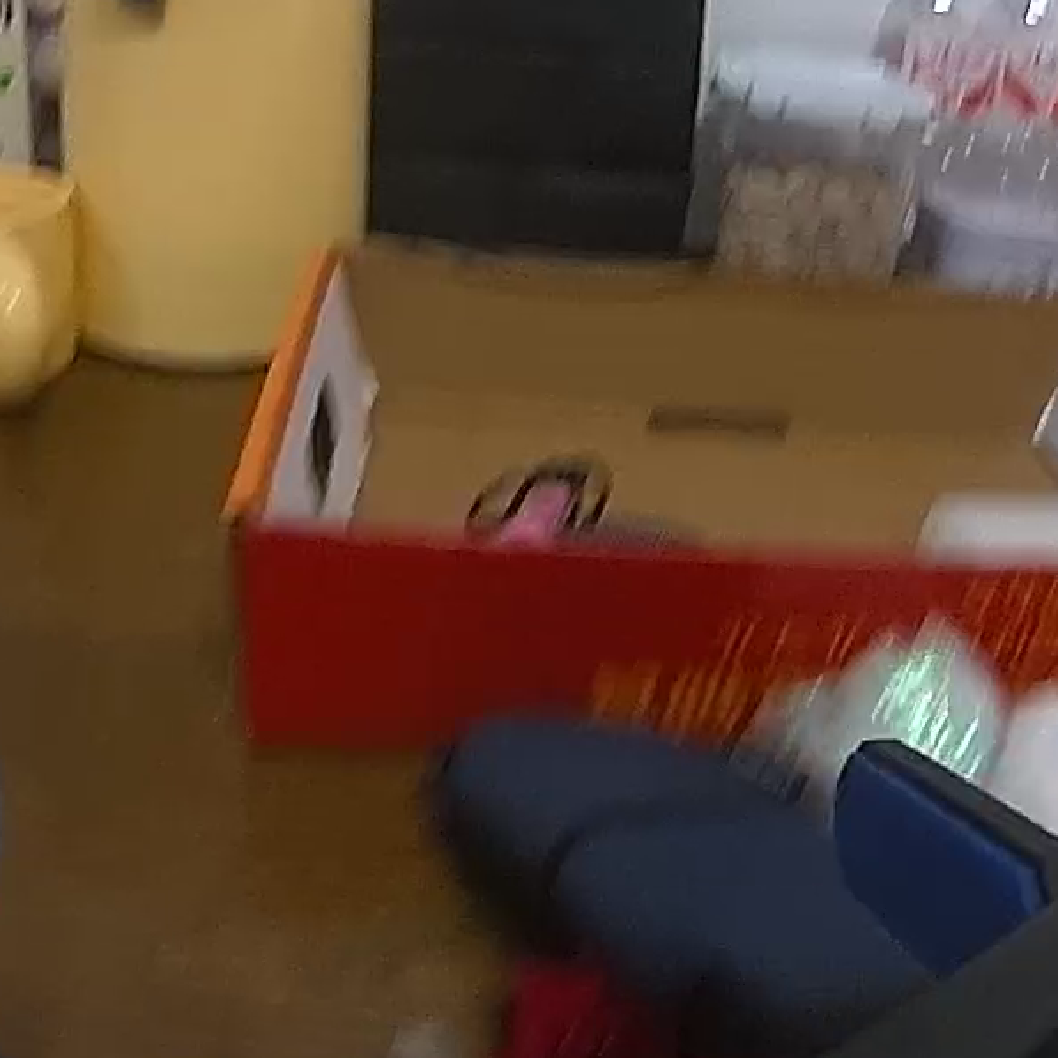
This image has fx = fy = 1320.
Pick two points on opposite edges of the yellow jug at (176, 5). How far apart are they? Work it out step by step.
True size ≈ 13.0 cm
Edge pixels: (66, 4), (369, 9)
Apparent size = sqrt((369 - 66)^2 + (9 - 4)^2) = 303 px
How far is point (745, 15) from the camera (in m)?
0.745
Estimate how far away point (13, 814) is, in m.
0.308
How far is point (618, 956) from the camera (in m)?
0.219
